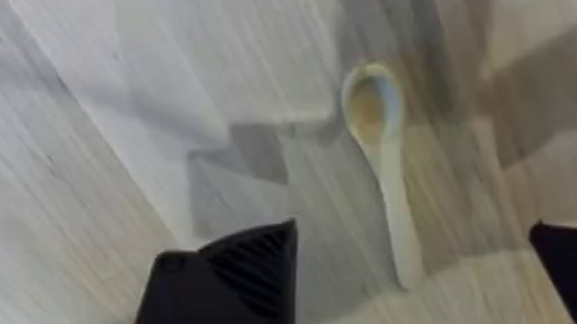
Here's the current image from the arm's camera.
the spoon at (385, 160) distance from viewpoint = 21.6 cm
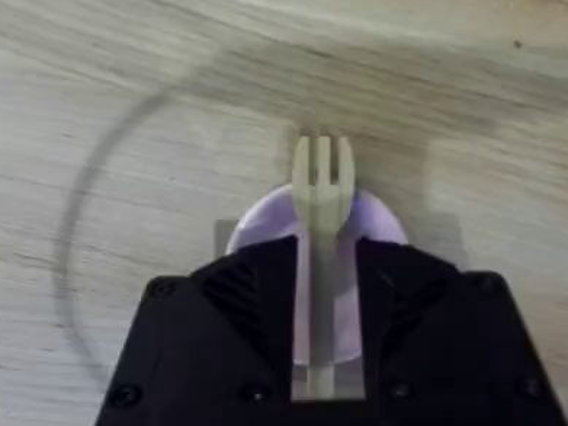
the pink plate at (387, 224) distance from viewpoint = 22.3 cm
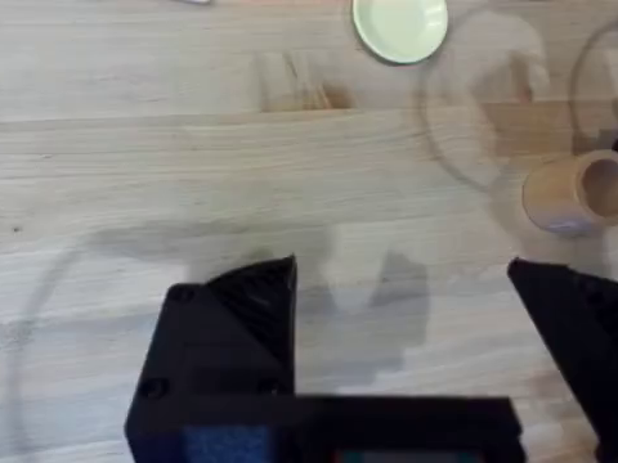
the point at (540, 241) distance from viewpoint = 40.6 cm
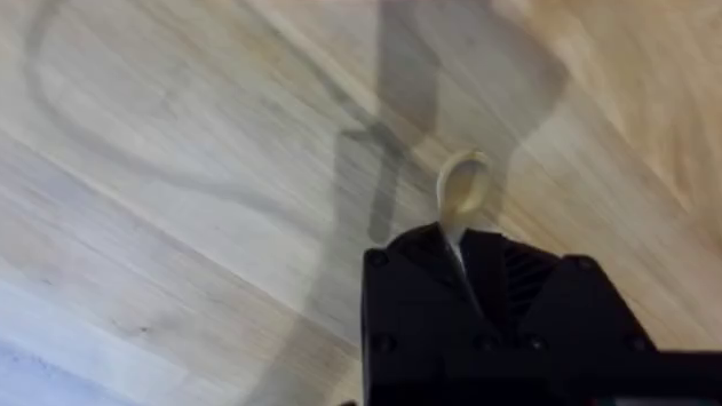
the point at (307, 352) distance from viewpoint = 31.0 cm
